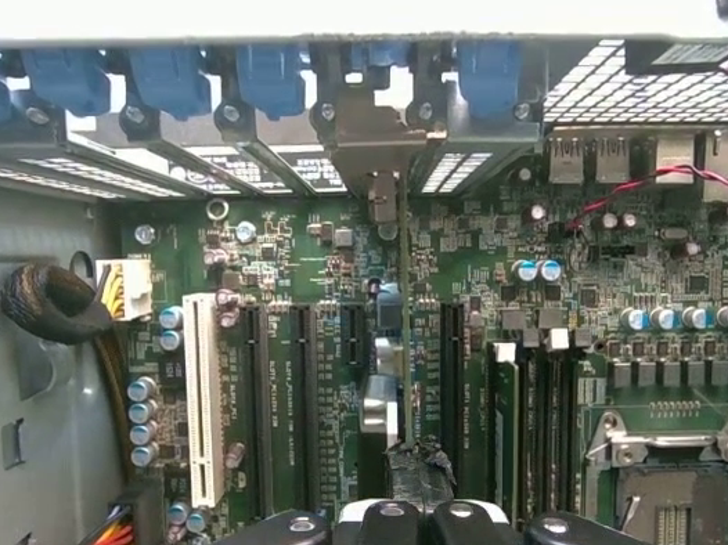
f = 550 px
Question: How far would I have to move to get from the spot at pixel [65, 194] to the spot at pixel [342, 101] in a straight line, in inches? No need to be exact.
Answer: 5

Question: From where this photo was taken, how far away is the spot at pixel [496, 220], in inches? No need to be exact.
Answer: 9

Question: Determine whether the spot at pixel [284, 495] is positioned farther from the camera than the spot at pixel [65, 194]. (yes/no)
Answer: Yes

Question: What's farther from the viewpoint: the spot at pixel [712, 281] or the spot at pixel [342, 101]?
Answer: spot at pixel [712, 281]

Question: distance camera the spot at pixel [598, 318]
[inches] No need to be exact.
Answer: 9

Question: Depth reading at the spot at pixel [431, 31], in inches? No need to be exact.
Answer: 3

